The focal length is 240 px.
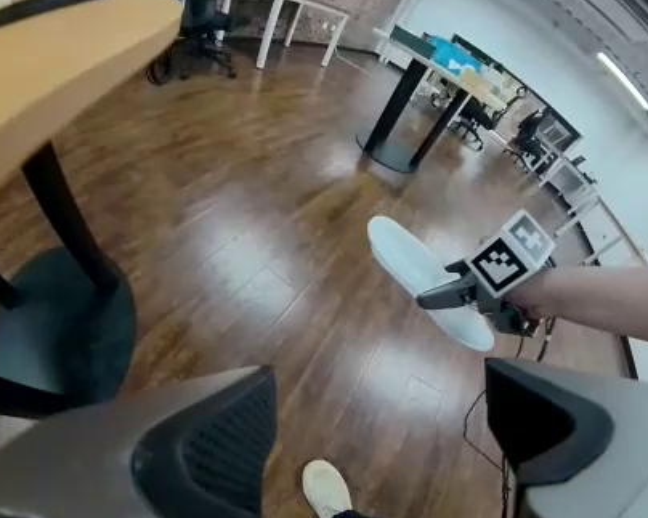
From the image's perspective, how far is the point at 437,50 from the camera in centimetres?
108.3

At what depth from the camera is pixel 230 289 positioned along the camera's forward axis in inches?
33.19

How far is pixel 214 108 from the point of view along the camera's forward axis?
55.52 inches

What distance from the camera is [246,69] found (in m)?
1.907

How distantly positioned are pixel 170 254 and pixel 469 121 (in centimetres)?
449.4

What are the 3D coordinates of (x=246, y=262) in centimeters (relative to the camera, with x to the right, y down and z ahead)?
(-29.4, 1.3, 92.0)

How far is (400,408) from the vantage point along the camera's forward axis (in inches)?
30.10

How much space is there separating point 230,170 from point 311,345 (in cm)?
90.3

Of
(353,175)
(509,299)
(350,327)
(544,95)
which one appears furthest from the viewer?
(544,95)

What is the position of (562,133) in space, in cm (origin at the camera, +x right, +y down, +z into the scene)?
(511.3, -279.4, 331.7)

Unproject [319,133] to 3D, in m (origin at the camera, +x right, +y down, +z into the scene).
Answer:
(-0.053, -0.894, 1.626)

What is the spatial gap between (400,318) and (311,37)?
430.4cm

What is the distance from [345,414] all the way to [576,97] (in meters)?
6.641

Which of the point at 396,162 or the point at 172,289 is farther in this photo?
the point at 396,162

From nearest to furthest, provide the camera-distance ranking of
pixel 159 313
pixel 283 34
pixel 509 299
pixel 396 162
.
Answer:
pixel 509 299 → pixel 159 313 → pixel 396 162 → pixel 283 34

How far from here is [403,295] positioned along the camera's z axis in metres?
1.057

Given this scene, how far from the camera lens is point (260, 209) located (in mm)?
1083

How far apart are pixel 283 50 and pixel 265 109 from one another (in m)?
1.994

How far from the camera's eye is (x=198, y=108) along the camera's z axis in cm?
136.3

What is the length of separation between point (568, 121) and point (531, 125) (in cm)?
109.2

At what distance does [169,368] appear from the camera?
2.136ft

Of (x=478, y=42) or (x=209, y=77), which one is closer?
(x=209, y=77)
